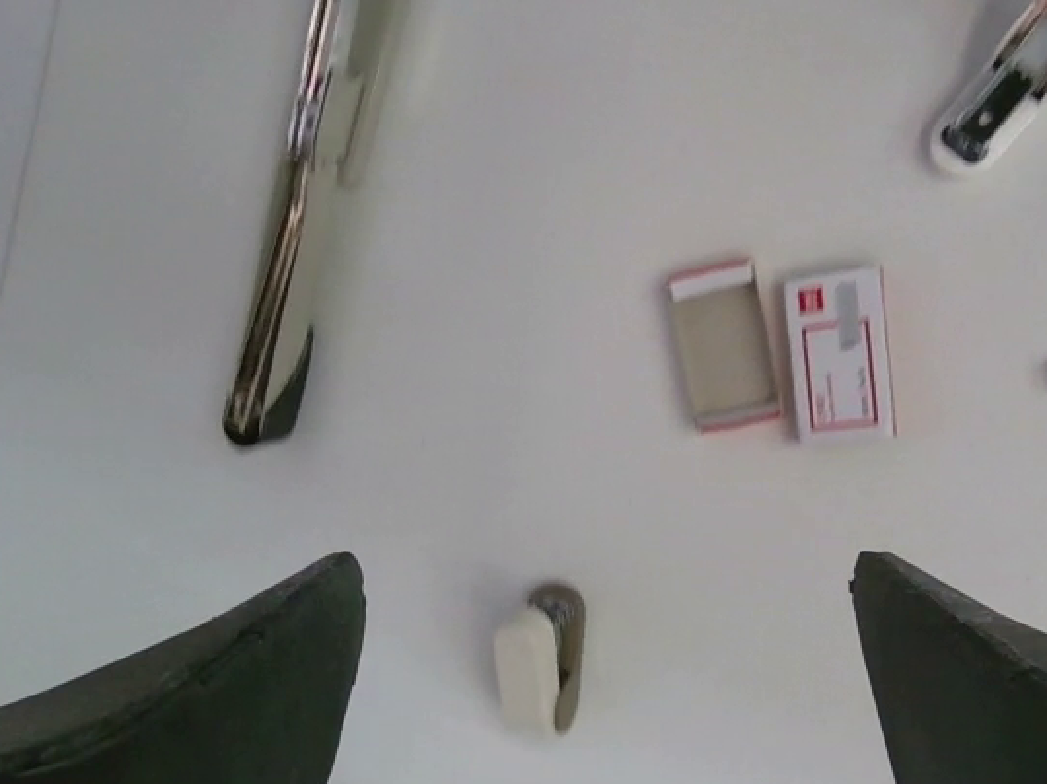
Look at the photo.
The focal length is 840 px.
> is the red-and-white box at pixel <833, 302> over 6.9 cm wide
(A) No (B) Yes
A
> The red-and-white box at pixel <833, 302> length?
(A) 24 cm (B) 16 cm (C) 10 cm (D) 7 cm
D
